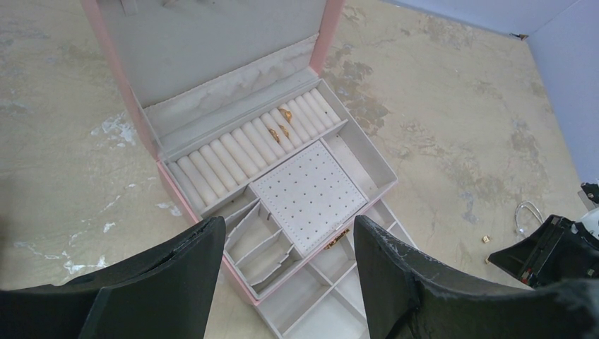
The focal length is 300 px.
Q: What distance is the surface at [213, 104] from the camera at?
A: 313 mm.
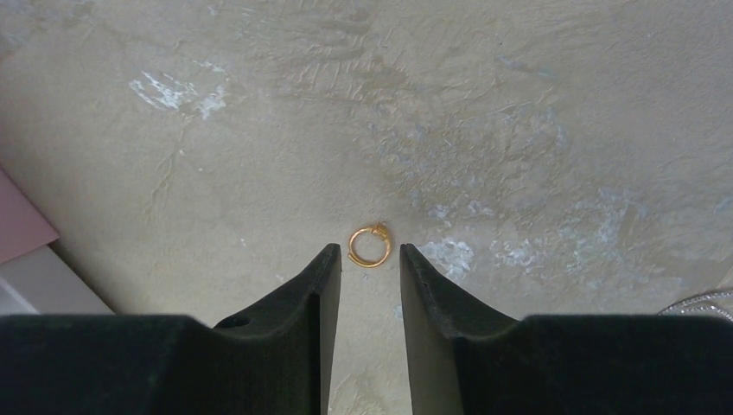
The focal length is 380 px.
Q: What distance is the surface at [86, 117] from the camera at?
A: 179 mm.
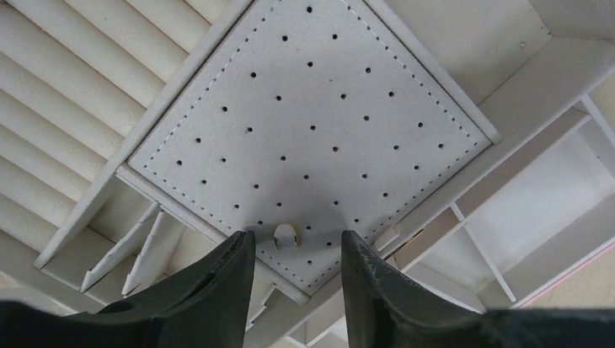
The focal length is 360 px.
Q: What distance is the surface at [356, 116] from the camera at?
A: 132 mm.
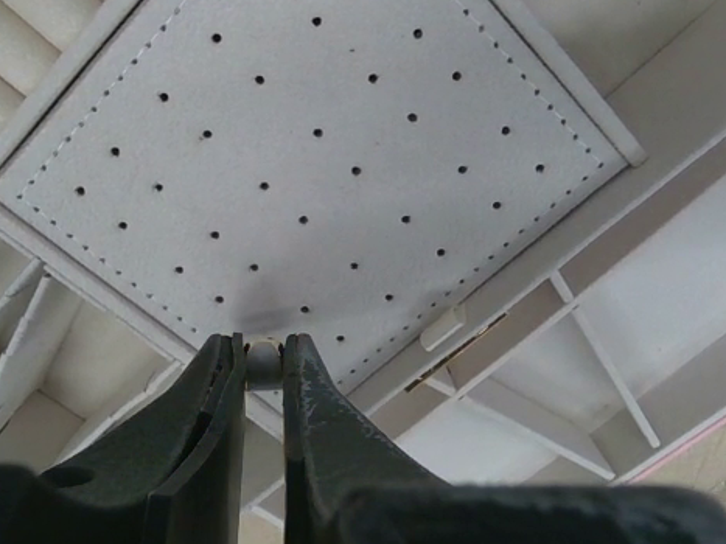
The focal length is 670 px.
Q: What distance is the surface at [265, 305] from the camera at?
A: 157 mm.
